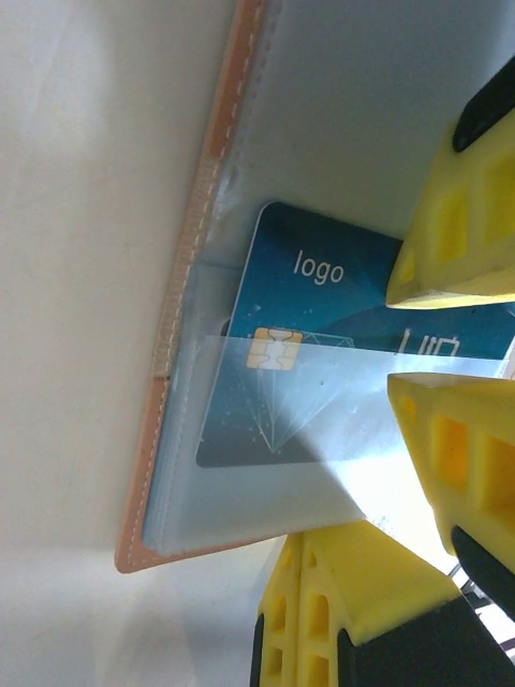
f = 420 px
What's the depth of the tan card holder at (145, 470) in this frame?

9.7 cm

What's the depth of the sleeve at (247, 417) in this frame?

9.0 cm

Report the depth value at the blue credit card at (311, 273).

8.1 cm

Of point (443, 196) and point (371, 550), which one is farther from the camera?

point (371, 550)

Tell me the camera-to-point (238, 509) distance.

10.0 cm

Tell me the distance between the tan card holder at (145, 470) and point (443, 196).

8.3 cm

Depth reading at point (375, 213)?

8.4 cm

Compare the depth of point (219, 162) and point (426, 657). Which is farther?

point (426, 657)

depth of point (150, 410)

8.9 cm

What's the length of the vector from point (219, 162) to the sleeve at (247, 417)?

5.0 cm

